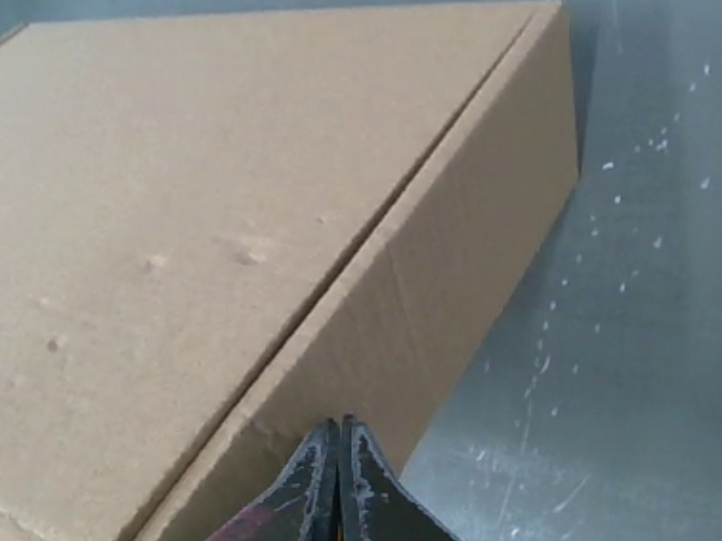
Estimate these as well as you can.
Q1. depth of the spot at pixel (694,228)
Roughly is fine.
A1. approximately 22 cm

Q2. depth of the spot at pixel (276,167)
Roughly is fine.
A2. approximately 19 cm

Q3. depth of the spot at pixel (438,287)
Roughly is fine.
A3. approximately 18 cm

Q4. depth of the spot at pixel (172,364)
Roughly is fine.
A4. approximately 15 cm

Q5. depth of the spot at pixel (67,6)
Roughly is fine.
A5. approximately 50 cm

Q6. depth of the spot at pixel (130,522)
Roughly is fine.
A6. approximately 12 cm

